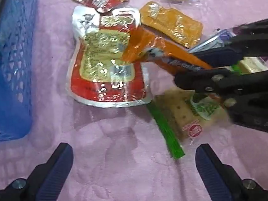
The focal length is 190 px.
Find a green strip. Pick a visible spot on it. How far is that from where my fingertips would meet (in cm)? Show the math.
Where the fingertips would meet: at (132, 143), depth ≈ 13.1 cm
Green strip: at (168, 131), depth ≈ 16.9 cm
Forward = object depth − fingertip depth = 16.9 − 13.1 = 3.8 cm
Right of the fingertips ≈ 3.2 cm
Down from the fingertips ≈ -0.1 cm
Distance = √(forward² + right² + down²) = √(3.8² + 3.2² + (-0.1)²) = 5.0 cm
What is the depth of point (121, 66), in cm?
18.8
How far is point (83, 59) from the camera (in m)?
0.182
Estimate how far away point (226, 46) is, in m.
0.136
